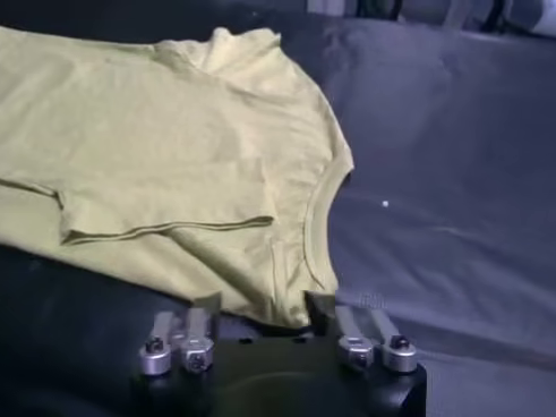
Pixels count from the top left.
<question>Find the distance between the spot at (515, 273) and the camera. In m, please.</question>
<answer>About 0.302m</answer>
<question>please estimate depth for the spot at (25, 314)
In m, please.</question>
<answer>About 0.251m</answer>
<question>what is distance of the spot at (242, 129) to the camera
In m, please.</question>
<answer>About 0.393m</answer>
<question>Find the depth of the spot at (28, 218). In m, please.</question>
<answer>About 0.300m</answer>
